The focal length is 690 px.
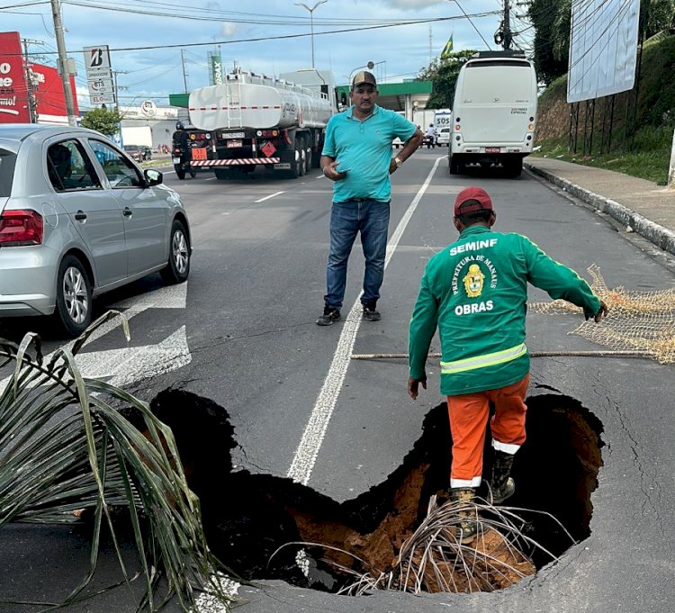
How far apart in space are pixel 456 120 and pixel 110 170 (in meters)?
15.3

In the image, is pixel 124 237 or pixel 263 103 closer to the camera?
pixel 124 237

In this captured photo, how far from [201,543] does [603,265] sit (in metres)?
6.91

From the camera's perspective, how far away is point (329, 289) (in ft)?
19.2

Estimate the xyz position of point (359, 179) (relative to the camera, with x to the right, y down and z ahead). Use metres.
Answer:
(0.18, -1.02, 5.55)

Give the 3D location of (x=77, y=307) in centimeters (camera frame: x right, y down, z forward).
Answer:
(-215, 1, 574)

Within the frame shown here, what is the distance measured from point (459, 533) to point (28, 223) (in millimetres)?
3956

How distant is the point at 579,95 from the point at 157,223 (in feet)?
70.3

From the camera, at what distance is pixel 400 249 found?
924 centimetres

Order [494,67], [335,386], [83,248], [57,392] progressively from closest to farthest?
[57,392]
[335,386]
[83,248]
[494,67]

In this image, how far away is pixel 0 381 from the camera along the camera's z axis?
15.8 feet

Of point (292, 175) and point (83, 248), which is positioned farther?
point (292, 175)

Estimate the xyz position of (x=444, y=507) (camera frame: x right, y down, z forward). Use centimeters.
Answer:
(47, 89, 306)

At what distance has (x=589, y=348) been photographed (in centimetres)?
522

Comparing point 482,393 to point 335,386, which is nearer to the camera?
point 482,393

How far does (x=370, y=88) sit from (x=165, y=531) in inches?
155

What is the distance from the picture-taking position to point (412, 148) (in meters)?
5.81

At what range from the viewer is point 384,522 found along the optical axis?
10.7ft

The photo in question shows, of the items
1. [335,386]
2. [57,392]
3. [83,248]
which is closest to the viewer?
[57,392]

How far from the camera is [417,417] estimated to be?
4062 millimetres

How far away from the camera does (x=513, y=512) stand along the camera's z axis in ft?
11.3

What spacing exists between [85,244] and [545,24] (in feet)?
125

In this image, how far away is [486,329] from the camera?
10.0 feet
